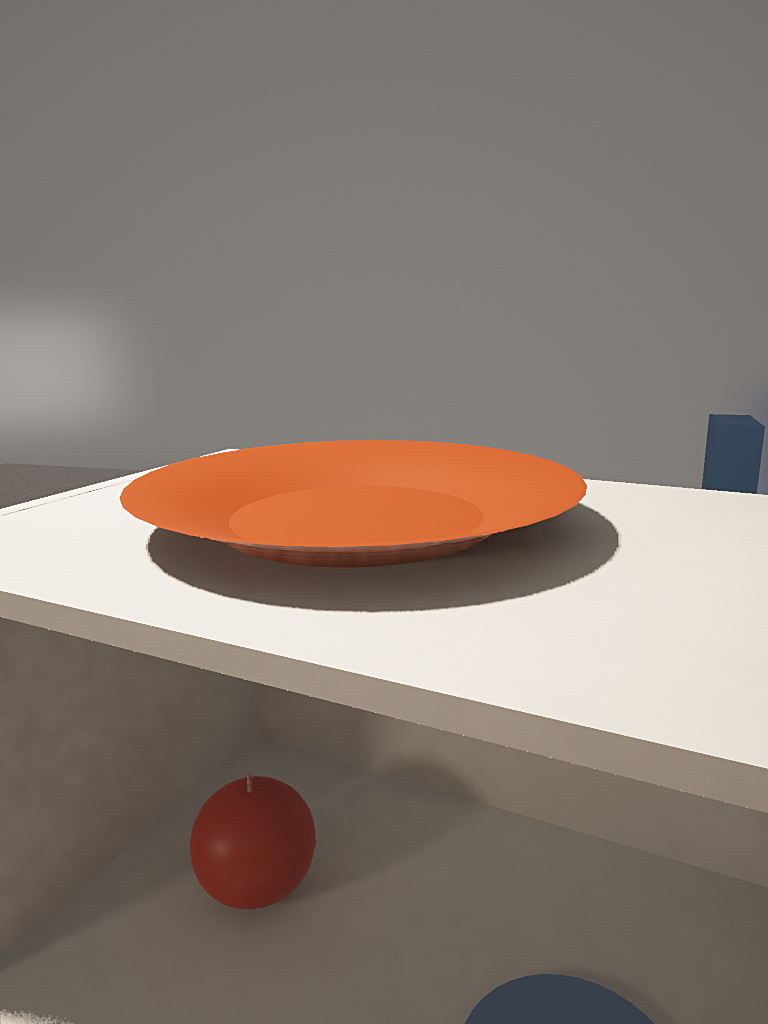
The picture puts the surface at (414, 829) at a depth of 449 millimetres.
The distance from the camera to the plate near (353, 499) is 344 millimetres.
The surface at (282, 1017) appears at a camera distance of 330 millimetres.
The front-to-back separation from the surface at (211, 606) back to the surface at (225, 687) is 273 millimetres.
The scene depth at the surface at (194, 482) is 338 millimetres.
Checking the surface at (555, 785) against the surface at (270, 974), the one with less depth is the surface at (270, 974).
